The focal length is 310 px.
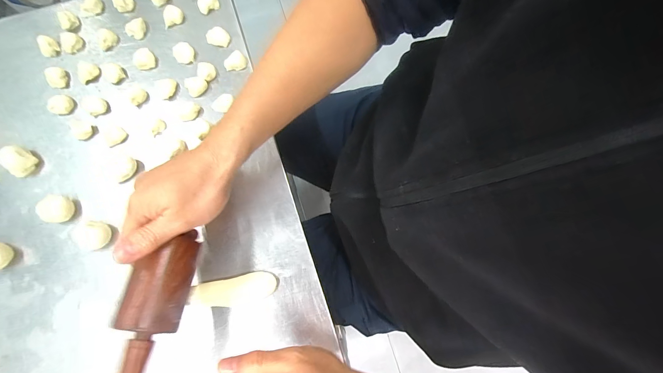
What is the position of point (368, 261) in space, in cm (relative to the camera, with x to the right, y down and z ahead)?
(4.5, 9.1, 37.5)

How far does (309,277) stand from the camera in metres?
0.384

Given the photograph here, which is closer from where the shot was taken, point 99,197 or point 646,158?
point 646,158

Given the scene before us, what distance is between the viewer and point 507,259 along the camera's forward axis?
193mm

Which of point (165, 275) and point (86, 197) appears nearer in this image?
point (165, 275)

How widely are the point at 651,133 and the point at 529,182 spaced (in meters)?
0.051

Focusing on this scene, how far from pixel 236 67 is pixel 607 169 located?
16.64 inches

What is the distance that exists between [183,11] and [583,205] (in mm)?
529

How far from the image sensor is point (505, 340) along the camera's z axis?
0.227 meters

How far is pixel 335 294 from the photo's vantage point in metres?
0.450

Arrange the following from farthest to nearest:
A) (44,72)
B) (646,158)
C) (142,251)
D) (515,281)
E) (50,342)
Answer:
(44,72) → (50,342) → (142,251) → (515,281) → (646,158)

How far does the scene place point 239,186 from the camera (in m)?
0.400

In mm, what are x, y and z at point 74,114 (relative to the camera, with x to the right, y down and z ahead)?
(-355, -100, 424)

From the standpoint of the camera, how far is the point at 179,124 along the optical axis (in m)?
0.419

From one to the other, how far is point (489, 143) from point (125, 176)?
418 mm

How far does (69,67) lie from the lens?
438 millimetres

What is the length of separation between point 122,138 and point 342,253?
355 millimetres

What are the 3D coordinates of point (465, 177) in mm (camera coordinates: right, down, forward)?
(87, -5, 198)

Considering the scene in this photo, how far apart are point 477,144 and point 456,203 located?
4.2cm

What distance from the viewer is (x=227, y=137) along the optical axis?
295mm

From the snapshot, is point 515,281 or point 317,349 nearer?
point 515,281

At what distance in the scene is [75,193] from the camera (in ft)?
1.337

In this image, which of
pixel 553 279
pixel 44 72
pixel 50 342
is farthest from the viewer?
pixel 44 72
